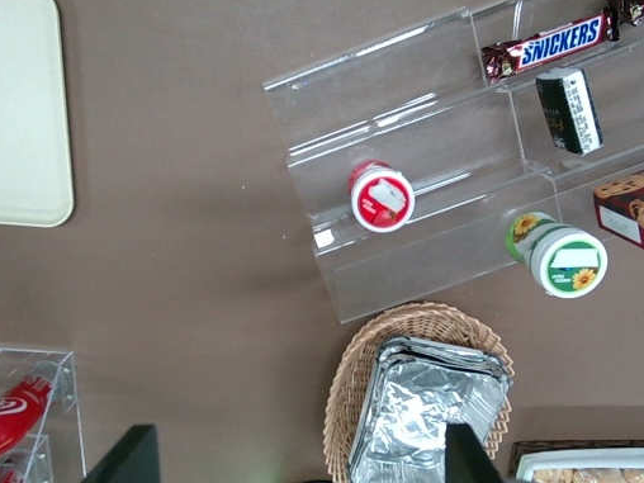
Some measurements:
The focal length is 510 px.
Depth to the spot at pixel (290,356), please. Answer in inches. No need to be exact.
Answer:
Depth: 25 inches.
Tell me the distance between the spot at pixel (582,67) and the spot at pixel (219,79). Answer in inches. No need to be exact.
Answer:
About 14 inches.
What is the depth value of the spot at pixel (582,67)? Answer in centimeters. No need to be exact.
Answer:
Roughly 44 centimeters.
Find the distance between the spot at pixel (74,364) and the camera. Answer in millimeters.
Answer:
Depth: 643 millimeters.
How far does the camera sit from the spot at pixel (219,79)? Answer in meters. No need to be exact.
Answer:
Looks like 0.55 meters.
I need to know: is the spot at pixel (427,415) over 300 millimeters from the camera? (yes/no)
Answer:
Yes
